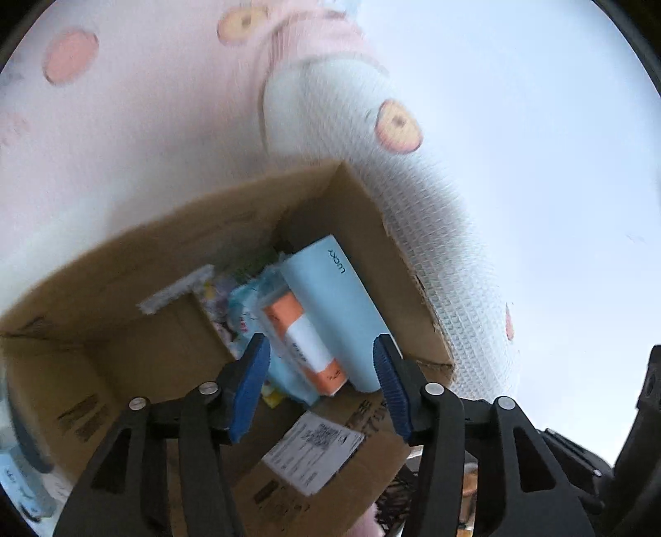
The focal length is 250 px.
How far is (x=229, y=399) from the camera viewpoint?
7.1cm

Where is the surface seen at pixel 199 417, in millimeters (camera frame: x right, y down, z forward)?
(-38, 42, 60)

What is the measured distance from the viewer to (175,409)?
0.065 meters

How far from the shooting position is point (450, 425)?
56 millimetres

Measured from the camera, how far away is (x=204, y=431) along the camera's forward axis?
55 mm

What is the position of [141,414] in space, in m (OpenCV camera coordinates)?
(-0.060, 0.045, 0.056)

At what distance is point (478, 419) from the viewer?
0.062m

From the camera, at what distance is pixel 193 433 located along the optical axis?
0.176ft

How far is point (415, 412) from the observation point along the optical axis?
0.219ft

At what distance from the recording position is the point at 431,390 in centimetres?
7.2

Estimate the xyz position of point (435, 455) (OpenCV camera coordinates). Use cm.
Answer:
(2.7, 4.5, 4.7)

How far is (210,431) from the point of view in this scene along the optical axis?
0.186ft
